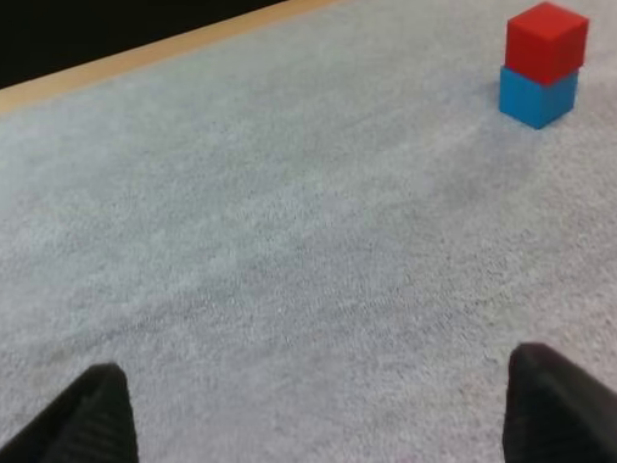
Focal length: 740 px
(1) I'm about to grab the red cube at pixel (547, 35). How wide is it, in cm? Digits only.
Solution: 5.0
(2) what is distance between the small blue cube at pixel (536, 104) and the red cube at pixel (547, 35)
[cm] Digits only.
Solution: 5.5
(3) the depth at the red cube at pixel (547, 35), in cm? Digits only.
Solution: 48.0
